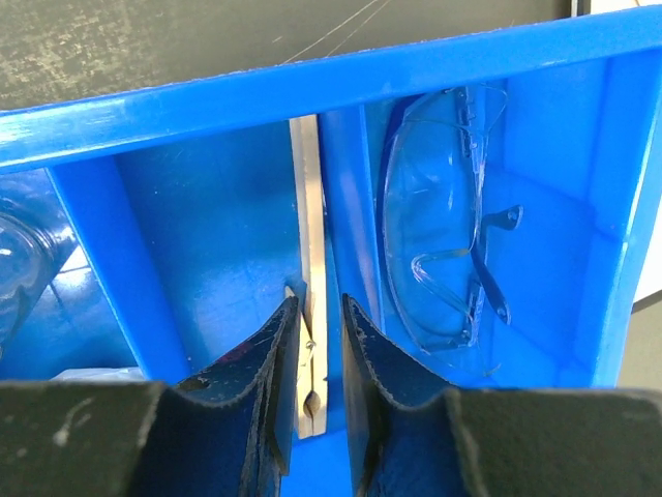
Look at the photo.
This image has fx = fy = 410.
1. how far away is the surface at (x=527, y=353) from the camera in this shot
Close to 202 millimetres.
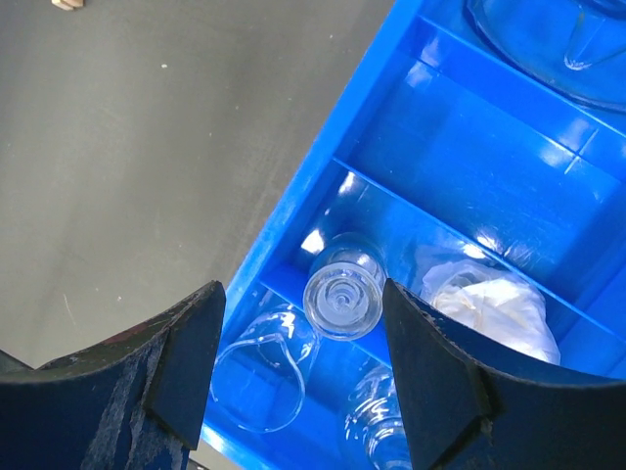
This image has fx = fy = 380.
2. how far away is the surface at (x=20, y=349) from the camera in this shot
Close to 336 millimetres.
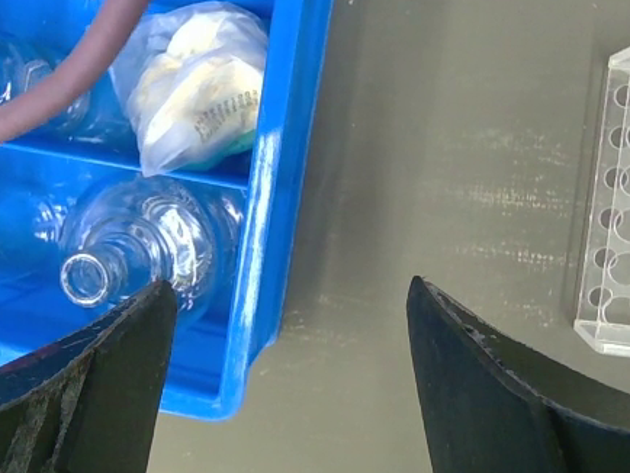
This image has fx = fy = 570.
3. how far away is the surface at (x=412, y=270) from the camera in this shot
Close to 291 millimetres.
